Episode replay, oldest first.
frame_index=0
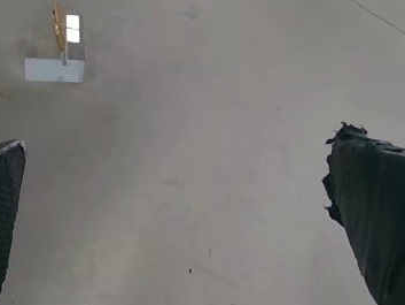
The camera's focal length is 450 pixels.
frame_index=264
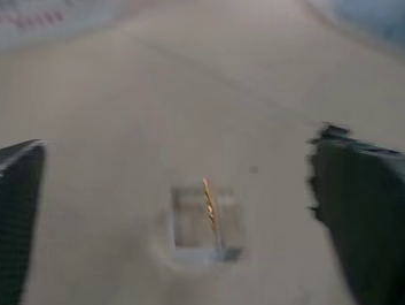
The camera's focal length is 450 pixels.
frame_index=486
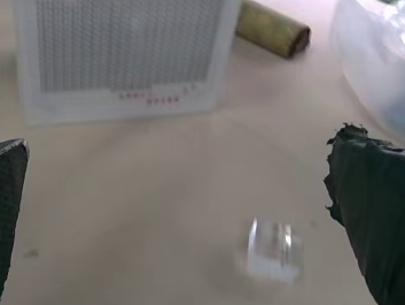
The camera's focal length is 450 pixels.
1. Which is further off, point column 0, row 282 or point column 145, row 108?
That's point column 145, row 108.
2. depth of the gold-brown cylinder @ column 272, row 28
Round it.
About 48 centimeters.
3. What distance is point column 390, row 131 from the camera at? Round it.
Somewhere near 45 centimeters.
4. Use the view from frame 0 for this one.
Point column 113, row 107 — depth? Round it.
It's roughly 22 centimeters from the lens.
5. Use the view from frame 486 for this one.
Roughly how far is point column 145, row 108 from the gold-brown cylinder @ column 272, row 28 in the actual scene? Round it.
19 centimeters or so.
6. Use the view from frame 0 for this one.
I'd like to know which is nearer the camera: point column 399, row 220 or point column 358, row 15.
Point column 399, row 220 is closest.
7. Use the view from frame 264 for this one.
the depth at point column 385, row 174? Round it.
8 centimeters or so.
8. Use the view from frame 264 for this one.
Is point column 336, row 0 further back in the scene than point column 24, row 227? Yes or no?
yes
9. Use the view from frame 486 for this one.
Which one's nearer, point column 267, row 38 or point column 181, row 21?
Point column 181, row 21 is closer.
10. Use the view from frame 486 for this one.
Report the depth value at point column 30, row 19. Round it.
Somewhere near 28 centimeters.
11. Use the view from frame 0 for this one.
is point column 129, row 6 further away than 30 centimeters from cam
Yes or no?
no
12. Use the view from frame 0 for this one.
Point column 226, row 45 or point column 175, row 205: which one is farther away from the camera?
The more distant is point column 226, row 45.
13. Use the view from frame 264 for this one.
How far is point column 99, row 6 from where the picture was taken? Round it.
26 centimeters, roughly.
